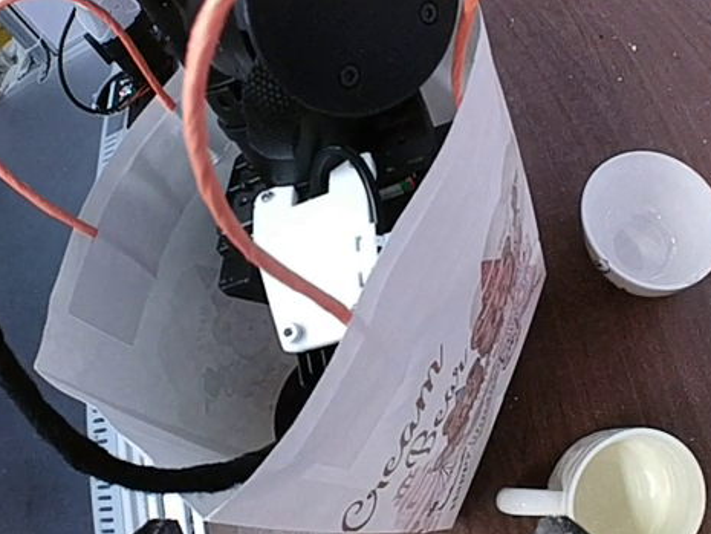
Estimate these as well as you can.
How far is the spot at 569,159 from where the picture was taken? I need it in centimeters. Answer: 44.6cm
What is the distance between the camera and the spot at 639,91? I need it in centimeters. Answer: 45.4cm
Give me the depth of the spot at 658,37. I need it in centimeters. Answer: 47.5cm
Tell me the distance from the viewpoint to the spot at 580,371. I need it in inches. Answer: 14.7in
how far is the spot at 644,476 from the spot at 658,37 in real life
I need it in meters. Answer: 0.457m
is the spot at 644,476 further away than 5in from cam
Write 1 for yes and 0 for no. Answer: 1
